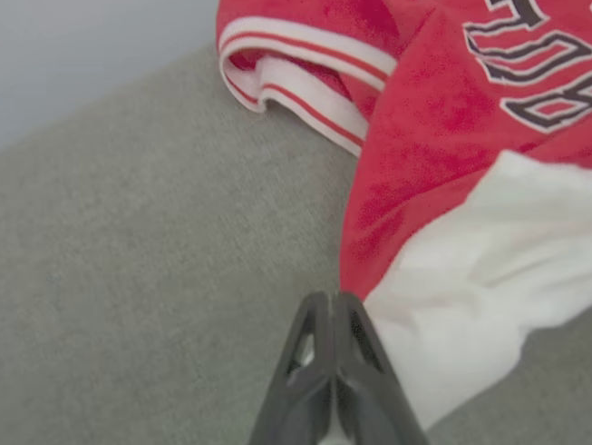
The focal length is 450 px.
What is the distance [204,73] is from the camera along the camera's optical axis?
0.280 metres

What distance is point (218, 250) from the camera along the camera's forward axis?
22.1 centimetres

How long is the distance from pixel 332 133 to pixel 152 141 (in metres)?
0.107

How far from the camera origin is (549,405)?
157 millimetres

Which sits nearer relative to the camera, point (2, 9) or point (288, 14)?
point (288, 14)

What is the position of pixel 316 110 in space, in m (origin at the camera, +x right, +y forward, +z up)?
(0.011, 0.224, 0.056)

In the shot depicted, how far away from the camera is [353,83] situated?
20.9cm

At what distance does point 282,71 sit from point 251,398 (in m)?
0.153

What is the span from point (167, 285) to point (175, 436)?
0.068m

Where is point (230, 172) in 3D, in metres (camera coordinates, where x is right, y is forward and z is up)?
(-0.034, 0.241, 0.026)

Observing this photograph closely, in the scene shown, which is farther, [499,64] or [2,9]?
[2,9]

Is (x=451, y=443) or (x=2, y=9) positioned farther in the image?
(x=2, y=9)

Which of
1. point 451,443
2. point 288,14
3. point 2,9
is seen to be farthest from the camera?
point 2,9

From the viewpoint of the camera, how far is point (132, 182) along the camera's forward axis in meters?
0.254

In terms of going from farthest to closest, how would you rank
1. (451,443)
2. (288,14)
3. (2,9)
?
1. (2,9)
2. (288,14)
3. (451,443)

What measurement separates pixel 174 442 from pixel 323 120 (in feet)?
0.530

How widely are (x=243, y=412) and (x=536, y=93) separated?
187mm

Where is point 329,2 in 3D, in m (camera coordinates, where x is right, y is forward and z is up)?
(0.016, 0.218, 0.106)

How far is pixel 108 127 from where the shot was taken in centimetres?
27.8

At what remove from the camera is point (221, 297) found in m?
0.210

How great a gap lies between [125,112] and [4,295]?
0.399 feet

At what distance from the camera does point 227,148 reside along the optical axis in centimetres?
24.9

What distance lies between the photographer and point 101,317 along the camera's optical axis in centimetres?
22.2
